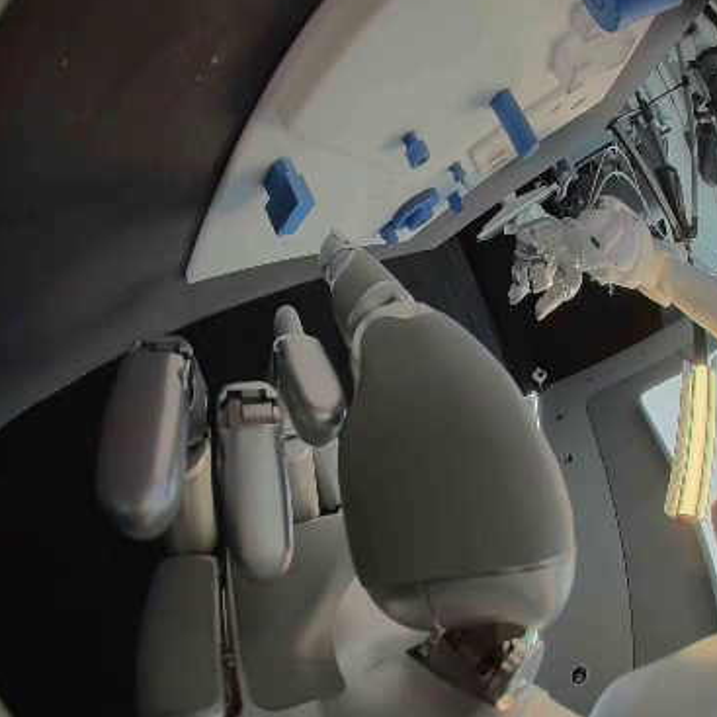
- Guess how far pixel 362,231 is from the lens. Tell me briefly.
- Maybe 284 millimeters.
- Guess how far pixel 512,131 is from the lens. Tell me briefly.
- Maybe 125 millimeters.
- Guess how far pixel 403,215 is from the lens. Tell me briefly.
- Maybe 279 millimeters.
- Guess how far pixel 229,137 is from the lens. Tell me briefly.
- Maybe 89 millimeters.
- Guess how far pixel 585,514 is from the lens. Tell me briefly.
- Maybe 1259 millimeters.
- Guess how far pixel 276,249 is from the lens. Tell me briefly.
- Maybe 201 millimeters.
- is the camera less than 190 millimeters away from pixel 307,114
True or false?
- true
